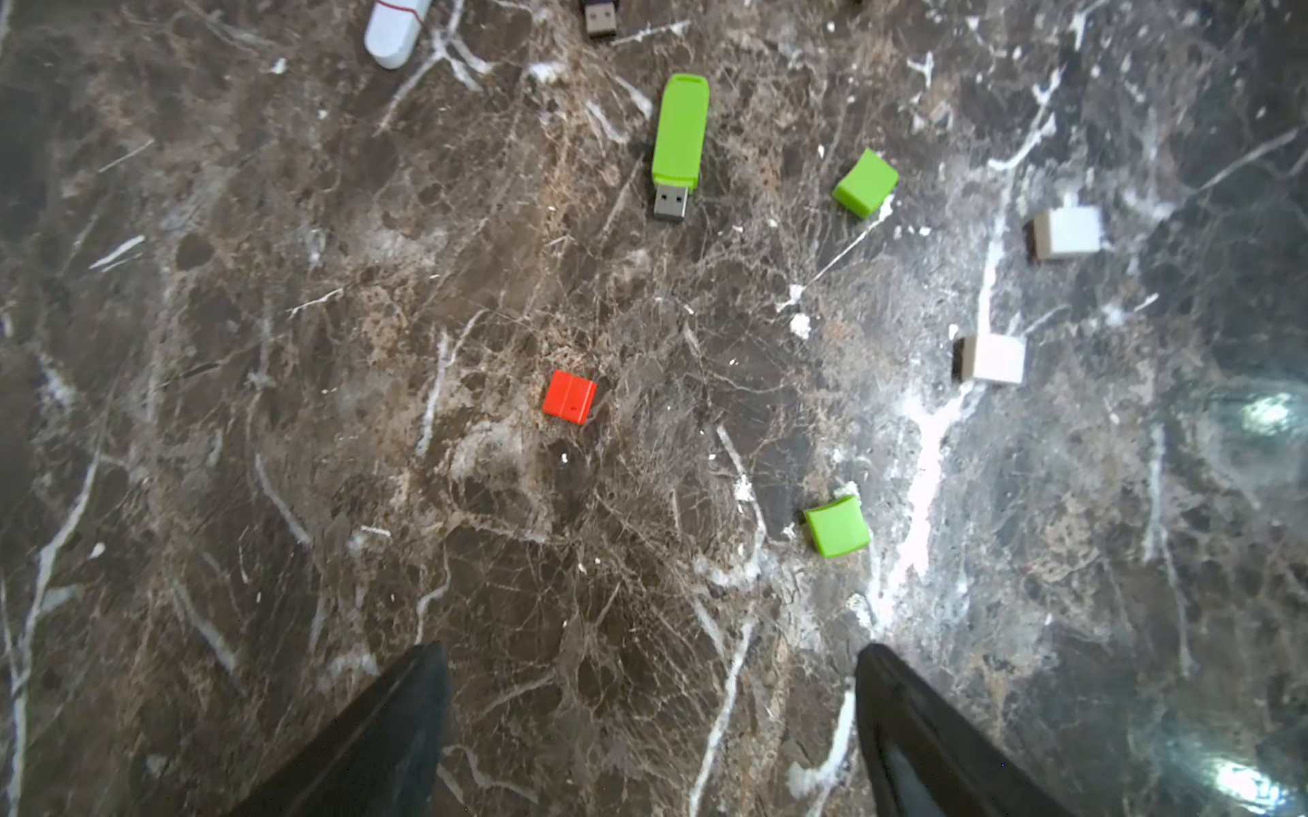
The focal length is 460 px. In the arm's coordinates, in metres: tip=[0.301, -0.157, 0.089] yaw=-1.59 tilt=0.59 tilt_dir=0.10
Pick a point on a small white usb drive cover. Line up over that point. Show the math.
Small white usb drive cover: at (392, 32)
Going straight down, the gripper lands at: (666, 576)
Offset right in the picture ~ -0.114 m
Offset up in the picture ~ 0.212 m
Picture right, in the arm's axes = (cos(yaw), sin(yaw)) = (cos(-1.59), sin(-1.59)) = (-0.019, -1.000)
Picture up, in the arm's axes = (-sin(yaw), cos(yaw)) = (1.000, -0.019)
Move = offset right * picture right + offset up * picture up = -0.114 * (-0.019, -1.000) + 0.212 * (1.000, -0.019) = (0.214, 0.110) m
Goal = tip + move = (0.301, -0.157) + (0.214, 0.110) = (0.515, -0.047) m
Length of the move = sqrt(0.214**2 + 0.110**2) = 0.241 m
Lined up to begin with (within 0.02 m)? 0.241 >= 0.02, so no
